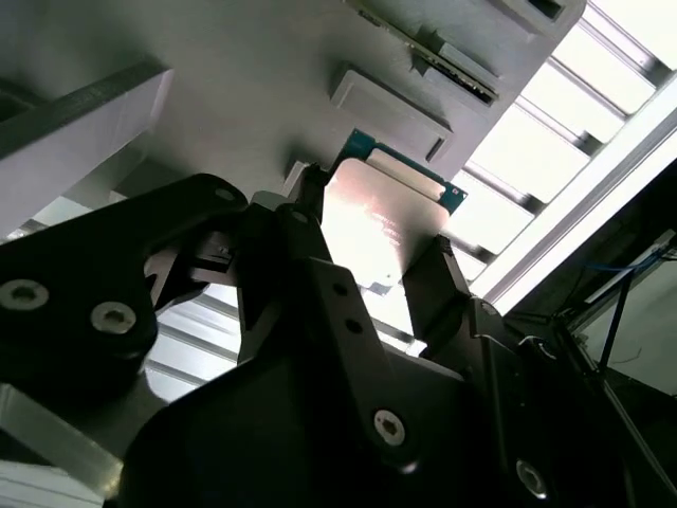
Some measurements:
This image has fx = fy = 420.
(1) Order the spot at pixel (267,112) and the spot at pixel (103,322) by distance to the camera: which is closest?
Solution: spot at pixel (103,322)
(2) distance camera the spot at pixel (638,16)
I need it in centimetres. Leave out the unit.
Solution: 17.7
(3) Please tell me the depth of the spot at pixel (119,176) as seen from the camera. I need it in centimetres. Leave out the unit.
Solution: 21.6
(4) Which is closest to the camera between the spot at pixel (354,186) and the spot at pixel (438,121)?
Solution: spot at pixel (354,186)
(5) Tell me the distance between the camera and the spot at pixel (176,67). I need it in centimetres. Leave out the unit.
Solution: 18.5
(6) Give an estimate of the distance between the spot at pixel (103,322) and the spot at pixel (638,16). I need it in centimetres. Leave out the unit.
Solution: 22.9
